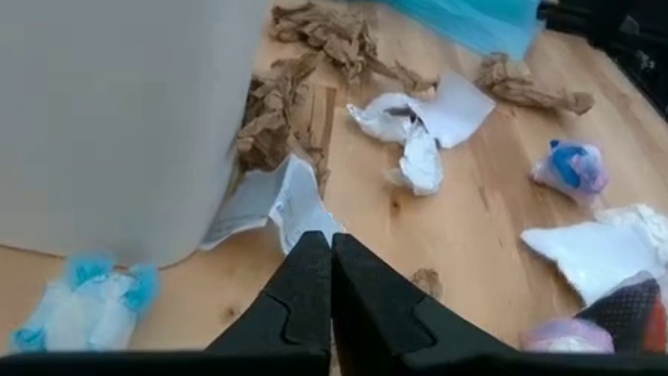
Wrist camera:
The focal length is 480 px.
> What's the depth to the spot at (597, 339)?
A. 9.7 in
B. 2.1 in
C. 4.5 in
A
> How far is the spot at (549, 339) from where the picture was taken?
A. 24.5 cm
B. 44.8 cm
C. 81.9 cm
A
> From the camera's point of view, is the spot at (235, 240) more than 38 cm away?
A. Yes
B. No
B
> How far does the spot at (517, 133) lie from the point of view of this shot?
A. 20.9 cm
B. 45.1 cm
B
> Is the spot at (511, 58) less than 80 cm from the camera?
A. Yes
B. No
A
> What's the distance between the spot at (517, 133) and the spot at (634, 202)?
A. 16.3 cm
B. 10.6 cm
B
